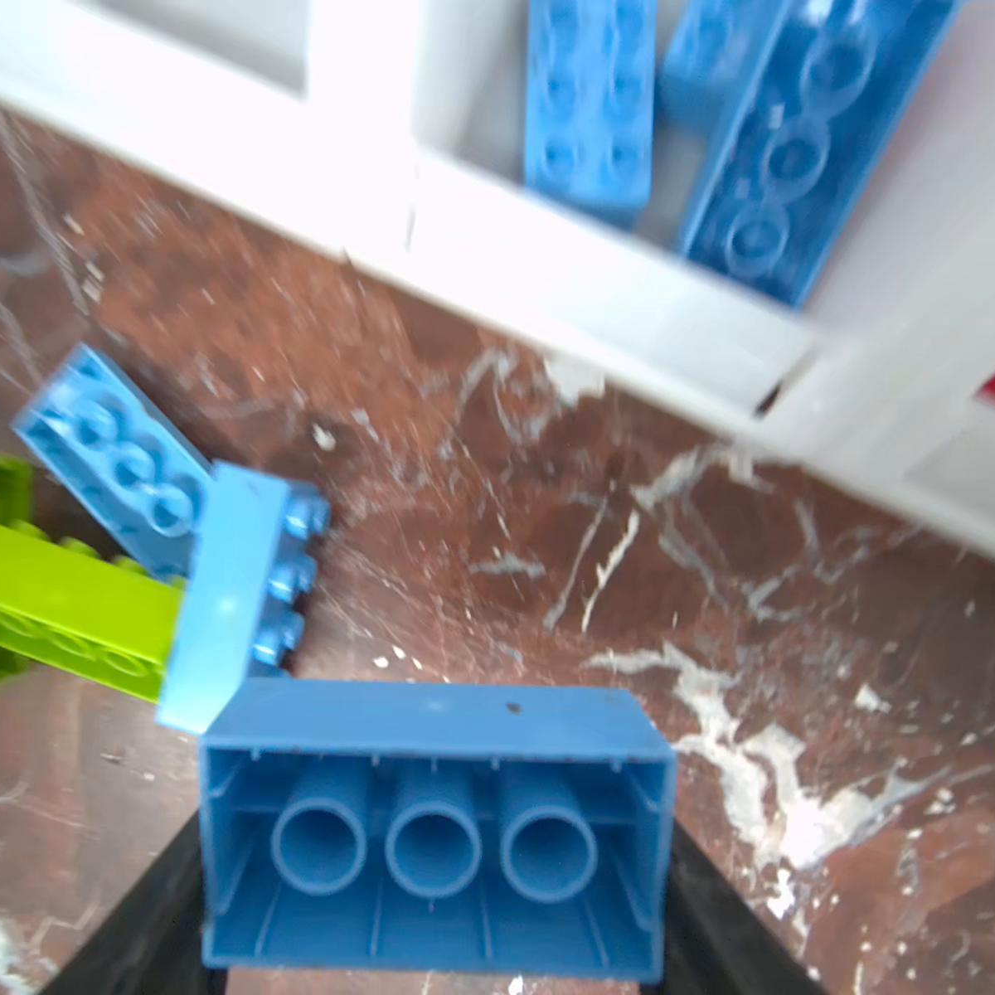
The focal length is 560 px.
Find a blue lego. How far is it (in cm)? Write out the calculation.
Position in the image: (437, 827)
Endpoints: (201, 821), (669, 836)
Size in the image = sqrt((669 - 201)^2 + (836 - 821)^2) = 468 px
Real size: about 6.3 cm
Depth = focal length * real size / size in the image = 560 * 6.3 / 468 = 7.5 cm
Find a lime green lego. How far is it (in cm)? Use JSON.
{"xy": [77, 613], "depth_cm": 14.1}
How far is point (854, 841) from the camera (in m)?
0.159
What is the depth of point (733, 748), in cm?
16.2
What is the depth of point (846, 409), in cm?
11.8
